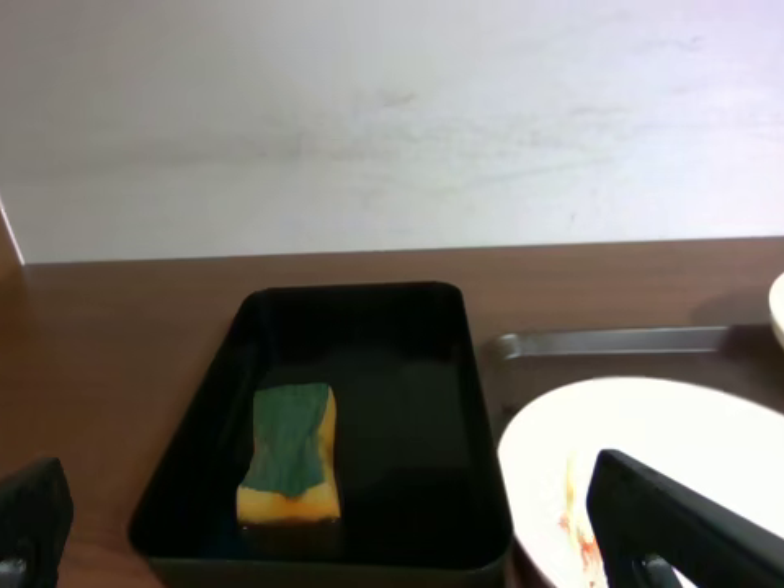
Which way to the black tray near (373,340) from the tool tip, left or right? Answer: right
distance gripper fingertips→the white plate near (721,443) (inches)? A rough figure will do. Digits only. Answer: 13
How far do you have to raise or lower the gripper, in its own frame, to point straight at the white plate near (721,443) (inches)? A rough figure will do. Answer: down: 6
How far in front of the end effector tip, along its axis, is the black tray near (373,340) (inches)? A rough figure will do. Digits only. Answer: 13
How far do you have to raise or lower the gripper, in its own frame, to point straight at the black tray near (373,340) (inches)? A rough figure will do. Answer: down: 7
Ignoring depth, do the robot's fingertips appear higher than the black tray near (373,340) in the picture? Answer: no
